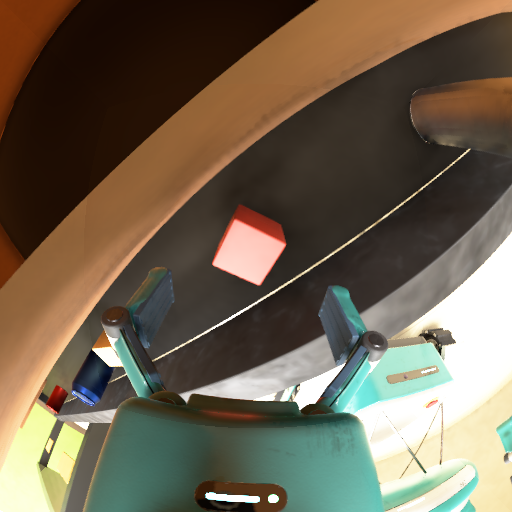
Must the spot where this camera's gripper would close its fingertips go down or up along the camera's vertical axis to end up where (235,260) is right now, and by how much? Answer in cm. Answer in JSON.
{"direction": "up", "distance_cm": 1.9}

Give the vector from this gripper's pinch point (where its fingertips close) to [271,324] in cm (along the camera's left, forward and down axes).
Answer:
(-2.1, 9.3, 5.0)

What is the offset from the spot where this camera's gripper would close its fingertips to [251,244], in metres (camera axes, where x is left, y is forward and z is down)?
(-0.001, 0.052, -0.033)

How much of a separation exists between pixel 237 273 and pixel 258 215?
62 millimetres

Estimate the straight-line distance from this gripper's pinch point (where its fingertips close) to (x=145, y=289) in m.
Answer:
0.062

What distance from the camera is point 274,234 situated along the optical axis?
0.627 feet

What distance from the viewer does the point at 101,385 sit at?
0.960 feet

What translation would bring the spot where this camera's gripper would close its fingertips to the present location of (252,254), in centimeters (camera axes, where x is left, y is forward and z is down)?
(-0.2, 5.7, -2.5)

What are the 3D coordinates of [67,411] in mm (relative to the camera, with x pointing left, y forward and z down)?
(845, 539, 697)

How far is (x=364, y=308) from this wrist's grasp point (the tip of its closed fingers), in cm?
9.9

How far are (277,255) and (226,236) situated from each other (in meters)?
0.047

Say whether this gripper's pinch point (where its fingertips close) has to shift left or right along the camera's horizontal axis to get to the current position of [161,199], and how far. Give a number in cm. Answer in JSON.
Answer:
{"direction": "left", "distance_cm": 2.1}

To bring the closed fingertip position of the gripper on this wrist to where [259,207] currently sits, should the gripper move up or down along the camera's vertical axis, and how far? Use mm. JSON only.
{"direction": "up", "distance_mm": 73}

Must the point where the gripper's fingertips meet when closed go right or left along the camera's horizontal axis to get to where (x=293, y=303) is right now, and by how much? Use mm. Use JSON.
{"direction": "right", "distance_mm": 45}

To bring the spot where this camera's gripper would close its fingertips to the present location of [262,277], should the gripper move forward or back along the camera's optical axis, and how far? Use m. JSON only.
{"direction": "forward", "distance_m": 0.068}

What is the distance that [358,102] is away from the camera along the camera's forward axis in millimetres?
166

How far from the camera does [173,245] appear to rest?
243mm

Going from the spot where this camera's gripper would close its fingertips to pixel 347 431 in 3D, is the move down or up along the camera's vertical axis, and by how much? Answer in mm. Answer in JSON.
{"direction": "down", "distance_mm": 22}

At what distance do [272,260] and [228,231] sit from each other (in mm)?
46

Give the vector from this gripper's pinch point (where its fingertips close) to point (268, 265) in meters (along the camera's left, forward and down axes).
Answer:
(-0.016, 0.062, -0.015)
